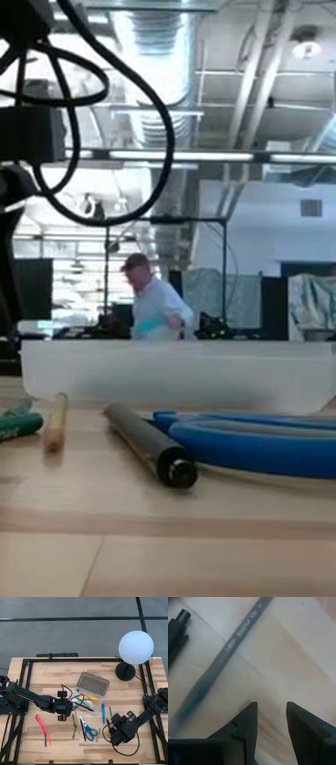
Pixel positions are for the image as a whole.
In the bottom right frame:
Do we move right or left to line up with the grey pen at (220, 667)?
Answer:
left
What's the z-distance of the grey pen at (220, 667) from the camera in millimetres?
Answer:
~109 millimetres
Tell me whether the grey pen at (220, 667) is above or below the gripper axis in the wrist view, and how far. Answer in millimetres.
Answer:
up 27 millimetres
